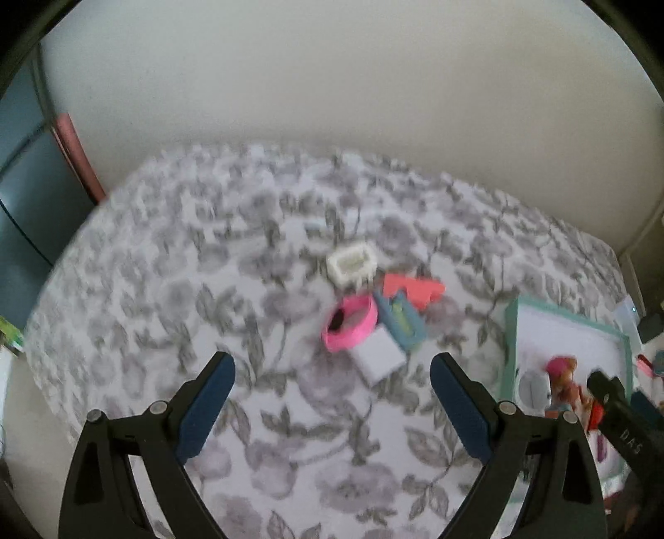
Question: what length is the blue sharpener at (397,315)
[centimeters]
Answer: Roughly 6 cm.

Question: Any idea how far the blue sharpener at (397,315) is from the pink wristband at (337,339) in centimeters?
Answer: Roughly 7 cm.

